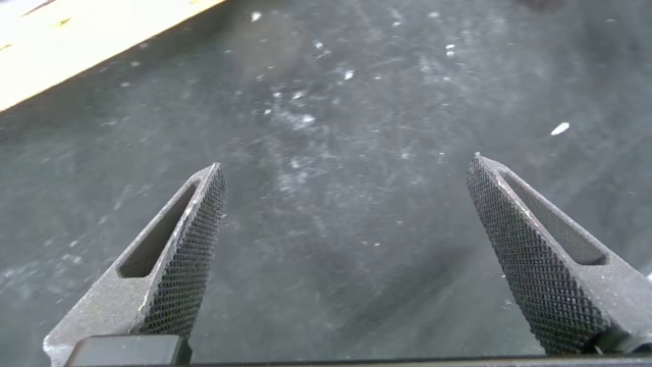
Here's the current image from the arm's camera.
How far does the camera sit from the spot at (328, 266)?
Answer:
About 269 mm.
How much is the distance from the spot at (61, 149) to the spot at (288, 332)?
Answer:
About 215 mm.
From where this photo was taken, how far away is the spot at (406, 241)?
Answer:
About 287 mm.
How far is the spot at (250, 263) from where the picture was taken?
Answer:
About 255 mm.
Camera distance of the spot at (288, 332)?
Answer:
About 259 mm.
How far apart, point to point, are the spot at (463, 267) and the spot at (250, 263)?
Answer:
About 190 mm.
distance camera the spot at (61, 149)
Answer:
About 232 mm.
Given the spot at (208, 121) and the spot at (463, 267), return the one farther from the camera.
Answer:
The spot at (463, 267).
